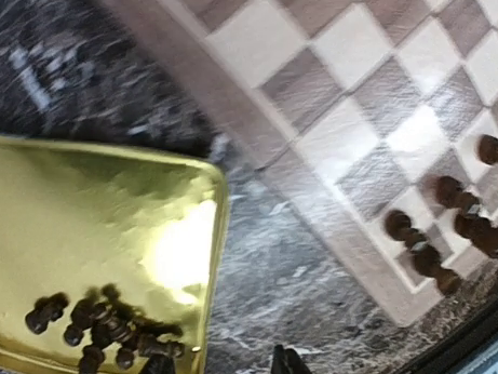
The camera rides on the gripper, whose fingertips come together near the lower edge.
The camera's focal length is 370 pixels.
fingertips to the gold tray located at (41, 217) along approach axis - 10.5 cm
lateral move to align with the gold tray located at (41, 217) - left 10.3 cm
